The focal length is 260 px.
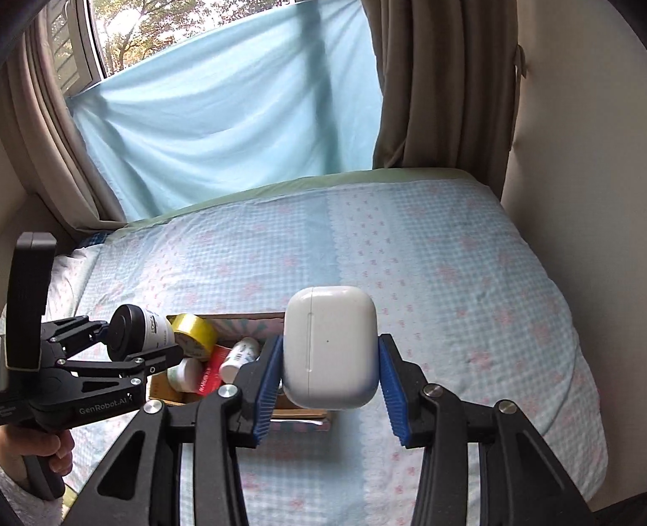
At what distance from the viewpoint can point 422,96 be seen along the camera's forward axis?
605mm

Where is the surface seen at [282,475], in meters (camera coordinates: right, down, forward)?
(-0.070, 0.345, 0.314)

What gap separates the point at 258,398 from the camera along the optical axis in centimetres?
7.2

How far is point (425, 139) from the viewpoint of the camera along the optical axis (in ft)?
2.409

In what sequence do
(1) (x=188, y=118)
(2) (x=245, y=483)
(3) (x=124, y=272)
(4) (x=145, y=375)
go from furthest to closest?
1. (1) (x=188, y=118)
2. (3) (x=124, y=272)
3. (2) (x=245, y=483)
4. (4) (x=145, y=375)

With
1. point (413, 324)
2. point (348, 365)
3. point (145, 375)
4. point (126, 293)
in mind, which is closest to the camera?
point (348, 365)

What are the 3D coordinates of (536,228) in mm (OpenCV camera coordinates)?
(709, -127, 646)

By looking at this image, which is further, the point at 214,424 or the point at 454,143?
the point at 454,143

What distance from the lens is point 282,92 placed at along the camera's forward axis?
78.1 centimetres

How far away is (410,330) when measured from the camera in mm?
457

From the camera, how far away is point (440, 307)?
47.3cm

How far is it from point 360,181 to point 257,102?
497 mm

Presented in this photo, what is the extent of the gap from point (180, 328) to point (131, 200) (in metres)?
1.079

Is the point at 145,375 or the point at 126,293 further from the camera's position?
the point at 126,293

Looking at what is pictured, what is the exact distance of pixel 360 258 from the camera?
1.911 feet

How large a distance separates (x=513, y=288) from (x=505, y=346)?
14.2 centimetres

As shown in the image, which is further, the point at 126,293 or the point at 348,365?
the point at 126,293

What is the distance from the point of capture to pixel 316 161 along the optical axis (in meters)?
1.015

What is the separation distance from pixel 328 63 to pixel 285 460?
1093mm

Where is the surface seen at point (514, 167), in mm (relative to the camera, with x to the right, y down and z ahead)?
(678, -354, 696)

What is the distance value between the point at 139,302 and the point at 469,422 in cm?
79.1

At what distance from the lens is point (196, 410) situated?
6.2 centimetres

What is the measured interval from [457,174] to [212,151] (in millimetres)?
935
